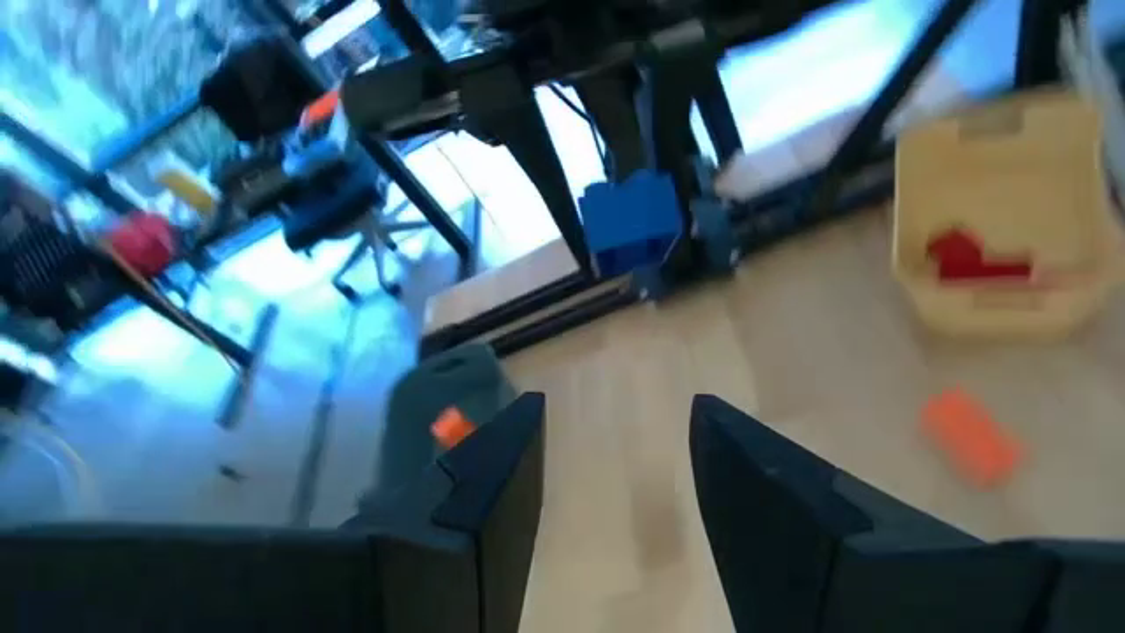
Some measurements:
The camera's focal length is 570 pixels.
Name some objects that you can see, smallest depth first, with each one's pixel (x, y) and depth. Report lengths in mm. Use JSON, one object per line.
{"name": "orange block", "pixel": [960, 426], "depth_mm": 419}
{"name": "red object", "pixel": [958, 254], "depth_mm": 497}
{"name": "beige plastic bin", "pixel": [1025, 171], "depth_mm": 514}
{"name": "dark green container", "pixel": [470, 378], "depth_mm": 690}
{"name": "office chair", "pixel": [304, 162], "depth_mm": 1919}
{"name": "office chair", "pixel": [51, 287], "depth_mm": 2037}
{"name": "orange block", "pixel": [324, 108], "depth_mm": 2046}
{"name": "red object", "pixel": [146, 241], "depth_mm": 2131}

